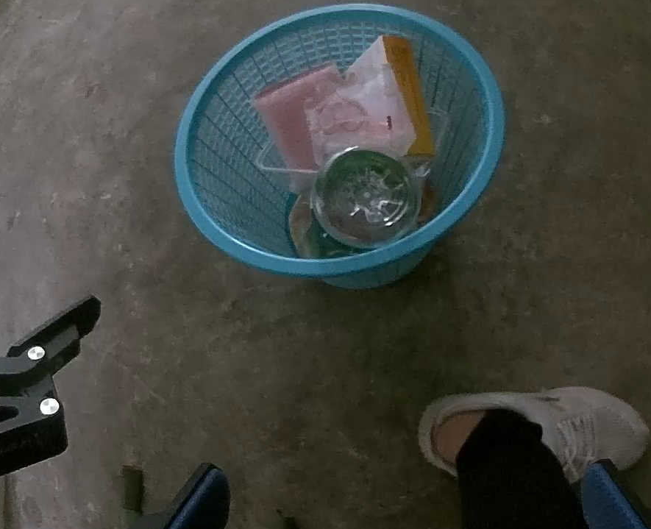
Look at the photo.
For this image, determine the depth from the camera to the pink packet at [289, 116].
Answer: 15.9 inches
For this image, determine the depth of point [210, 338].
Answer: 21.1 inches
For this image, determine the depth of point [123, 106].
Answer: 27.0 inches
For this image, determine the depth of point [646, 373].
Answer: 16.6 inches
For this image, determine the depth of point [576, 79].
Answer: 21.3 inches
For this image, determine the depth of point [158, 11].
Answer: 29.5 inches
